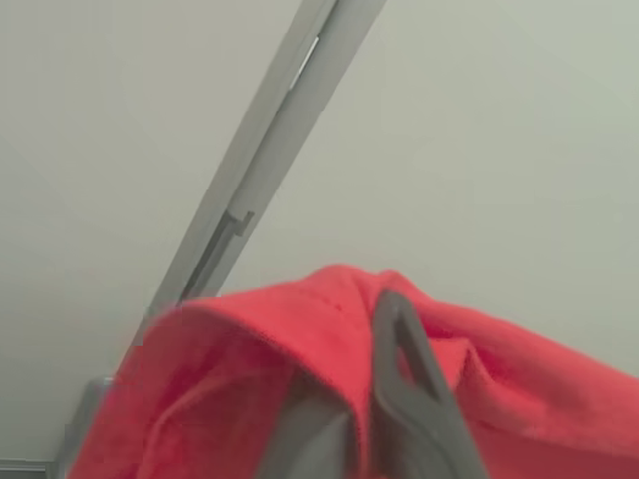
larger camera distance the spot at pixel 72,186 or the spot at pixel 616,246: The spot at pixel 616,246.
camera range to the spot at pixel 219,98: 57.8 cm.
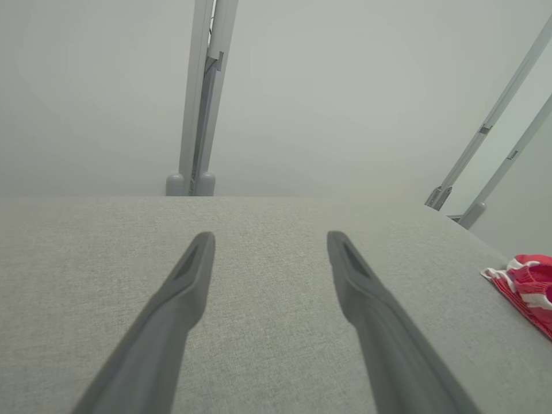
larger camera distance the spot at pixel 542,70 or the spot at pixel 131,207: The spot at pixel 542,70.
camera range to the spot at pixel 195,392: 17.0 cm.
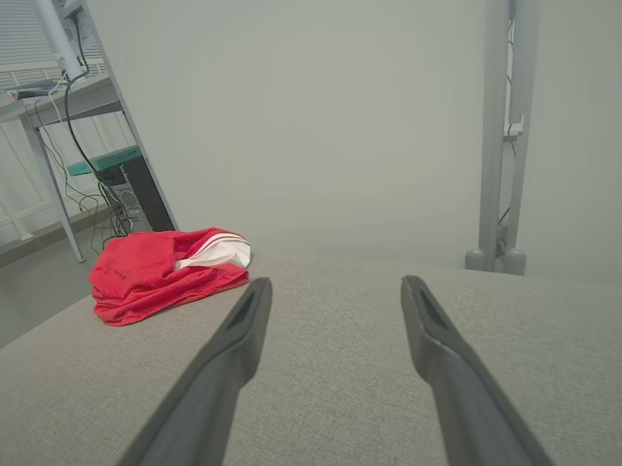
larger camera distance the spot at pixel 411,261 or the spot at pixel 155,77: The spot at pixel 155,77.
camera range to the spot at pixel 520,255: 61.7 cm.
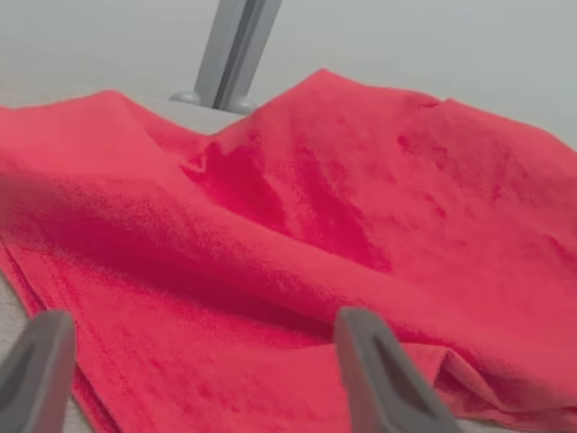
larger camera distance the spot at pixel 207,19 or the garment at pixel 364,240: The spot at pixel 207,19.
camera range to the spot at pixel 184,89: 77.0 cm.
